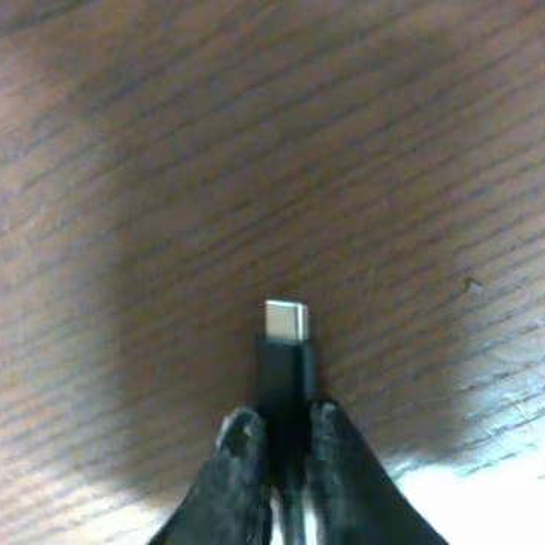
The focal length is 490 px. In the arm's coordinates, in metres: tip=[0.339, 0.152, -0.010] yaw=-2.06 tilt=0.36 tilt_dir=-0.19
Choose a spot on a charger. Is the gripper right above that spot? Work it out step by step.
Charger: pixel (286, 347)
Going straight down, the gripper lands at: (277, 450)
Gap right in the picture ≈ 0.002 m
Gap up in the picture ≈ 0.020 m
Picture right, in the arm's axes = (cos(yaw), sin(yaw)) = (cos(-2.06), sin(-2.06)) = (-0.470, -0.883)
Picture up, in the arm's axes = (-sin(yaw), cos(yaw)) = (0.883, -0.470)
Move = gap right * picture right + gap up * picture up = 0.002 * (-0.470, -0.883) + 0.020 * (0.883, -0.470) = (0.017, -0.011) m
Goal = tip + move = (0.339, 0.152) + (0.017, -0.011) = (0.356, 0.141) m
Distance to move = sqrt(0.017^2 + (-0.011)^2) = 0.02025 m
Lined up (within 0.02 m)? 0.02025 >= 0.02, so no
